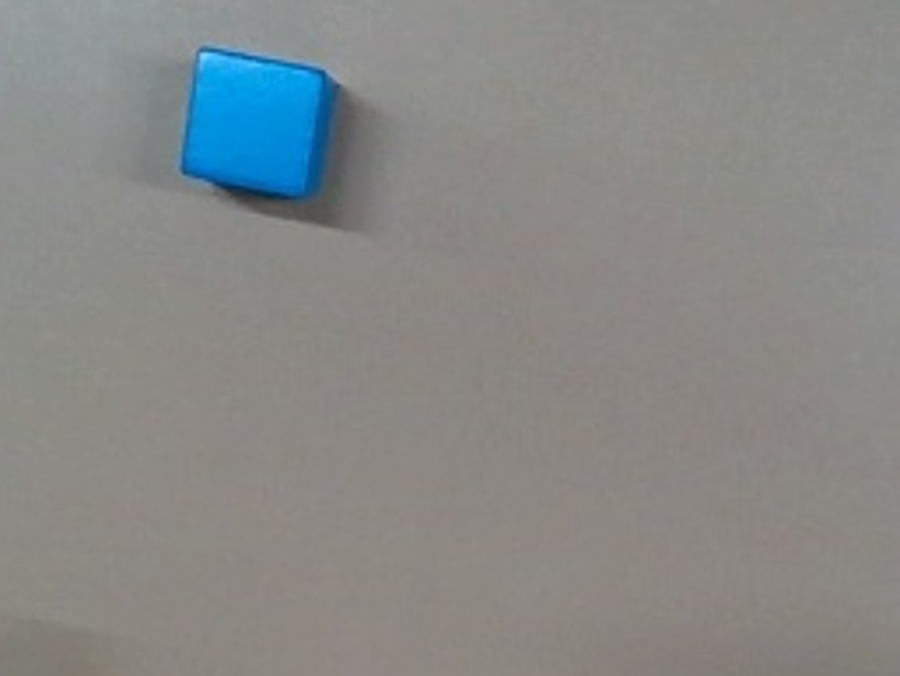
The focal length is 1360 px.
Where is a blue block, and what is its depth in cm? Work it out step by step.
Pixel: (257, 134)
Endpoints: (190, 113), (328, 137)
Apparent size = sqrt((328 - 190)^2 + (137 - 113)^2) = 140 px
Physical size ≈ 5.4 cm
Distance = focal length * physical size / apparent size = 1360 * 5.4 / 140 = 52.5 cm
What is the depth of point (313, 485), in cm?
60.5
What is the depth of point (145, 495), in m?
0.606
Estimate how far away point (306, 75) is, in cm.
52.8
